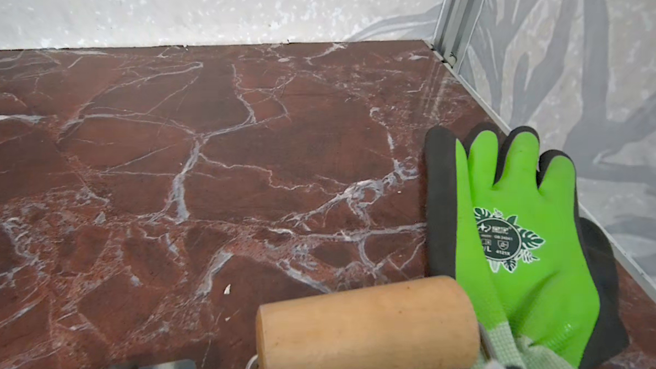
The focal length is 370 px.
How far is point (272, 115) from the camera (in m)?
0.32
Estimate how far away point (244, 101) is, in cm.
33.1
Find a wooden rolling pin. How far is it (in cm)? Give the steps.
Location: (343, 343)
Opposite edges: (259, 360), (475, 316)
Apparent size = √((475 − 259)² + (360 − 316)²) = 220 px
True size ≈ 9.5 cm
Distance = focal length × true size / apparent size = 370 × 9.5 / 220 = 16.0 cm
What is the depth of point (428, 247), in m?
0.23
